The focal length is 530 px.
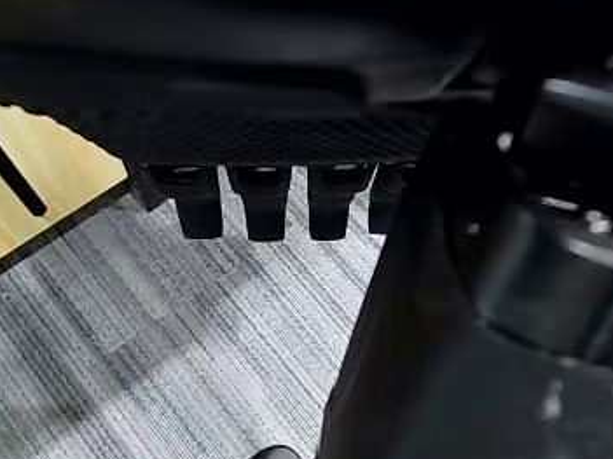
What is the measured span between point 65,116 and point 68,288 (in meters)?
0.66

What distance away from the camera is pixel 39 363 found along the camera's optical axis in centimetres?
62.1

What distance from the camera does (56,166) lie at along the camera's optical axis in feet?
1.79

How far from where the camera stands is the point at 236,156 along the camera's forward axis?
80 mm

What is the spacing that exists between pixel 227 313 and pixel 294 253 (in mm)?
119

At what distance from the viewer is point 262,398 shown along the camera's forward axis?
620mm

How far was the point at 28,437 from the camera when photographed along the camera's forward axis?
58.4 centimetres

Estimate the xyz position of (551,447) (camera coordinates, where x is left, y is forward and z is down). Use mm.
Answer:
(-26, 53, 23)

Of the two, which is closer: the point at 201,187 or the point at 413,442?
the point at 413,442

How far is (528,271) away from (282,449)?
0.60m

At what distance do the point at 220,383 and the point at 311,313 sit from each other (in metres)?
0.14

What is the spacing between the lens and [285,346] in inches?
25.66

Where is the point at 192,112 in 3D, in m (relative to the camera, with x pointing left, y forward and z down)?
(0.013, 0.063, -0.013)

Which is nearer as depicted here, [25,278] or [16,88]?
[16,88]

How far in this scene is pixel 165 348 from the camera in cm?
64.0

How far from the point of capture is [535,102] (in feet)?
0.17

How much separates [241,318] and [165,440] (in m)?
0.17

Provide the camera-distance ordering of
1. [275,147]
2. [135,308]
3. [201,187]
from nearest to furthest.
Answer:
[275,147], [201,187], [135,308]

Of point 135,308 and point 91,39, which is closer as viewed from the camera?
point 91,39

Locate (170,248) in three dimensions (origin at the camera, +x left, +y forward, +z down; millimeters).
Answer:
(178, 699, 27)

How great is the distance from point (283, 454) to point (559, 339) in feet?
1.95

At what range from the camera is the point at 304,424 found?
61.0cm

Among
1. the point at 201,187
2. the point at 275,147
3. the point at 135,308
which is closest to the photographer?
the point at 275,147
